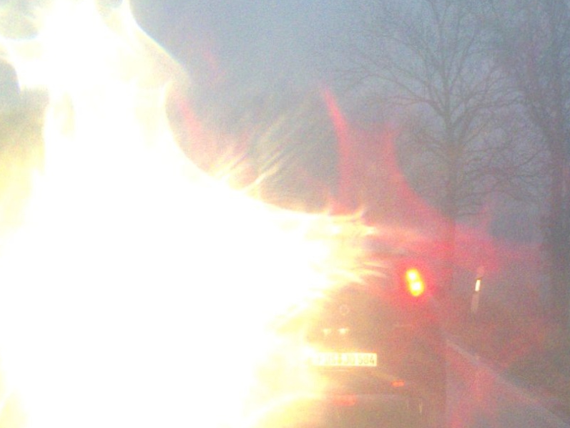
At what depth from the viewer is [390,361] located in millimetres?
18692

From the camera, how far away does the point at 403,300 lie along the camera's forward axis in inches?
739

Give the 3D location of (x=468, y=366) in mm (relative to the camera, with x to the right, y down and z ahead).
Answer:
(1400, 1156, 18615)

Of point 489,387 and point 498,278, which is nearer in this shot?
point 489,387

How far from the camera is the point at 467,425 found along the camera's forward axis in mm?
18639

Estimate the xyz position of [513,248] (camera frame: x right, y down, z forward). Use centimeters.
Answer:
(382, 58, 4085)

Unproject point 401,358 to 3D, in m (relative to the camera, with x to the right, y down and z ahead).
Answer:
(0.89, 1.10, 18.69)

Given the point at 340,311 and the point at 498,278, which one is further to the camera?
the point at 498,278

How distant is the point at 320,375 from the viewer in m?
18.7

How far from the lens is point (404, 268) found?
18886mm

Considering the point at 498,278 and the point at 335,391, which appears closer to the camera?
the point at 335,391

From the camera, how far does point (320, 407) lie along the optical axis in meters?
18.7

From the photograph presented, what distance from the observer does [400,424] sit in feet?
61.3

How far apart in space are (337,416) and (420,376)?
2.29 feet

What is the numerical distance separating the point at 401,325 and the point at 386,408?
64 centimetres

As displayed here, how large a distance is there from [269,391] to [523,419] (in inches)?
77.1

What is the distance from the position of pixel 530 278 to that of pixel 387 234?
22.4m

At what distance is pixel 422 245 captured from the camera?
18.9m

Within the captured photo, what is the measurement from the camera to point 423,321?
61.2ft

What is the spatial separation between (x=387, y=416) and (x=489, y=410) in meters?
0.78

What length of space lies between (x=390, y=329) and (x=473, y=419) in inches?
36.5
